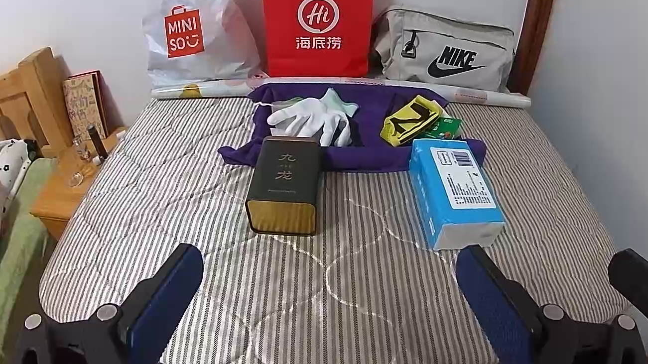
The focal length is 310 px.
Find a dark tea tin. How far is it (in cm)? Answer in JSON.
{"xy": [283, 187], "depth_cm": 34.1}
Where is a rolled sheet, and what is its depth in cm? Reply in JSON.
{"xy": [489, 97], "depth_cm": 63.0}
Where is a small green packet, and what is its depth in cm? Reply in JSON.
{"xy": [449, 127], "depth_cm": 46.0}
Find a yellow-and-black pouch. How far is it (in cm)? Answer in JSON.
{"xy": [410, 119], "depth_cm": 49.7}
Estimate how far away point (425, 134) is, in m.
0.476
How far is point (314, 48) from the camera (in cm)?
62.9
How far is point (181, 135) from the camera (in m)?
0.517
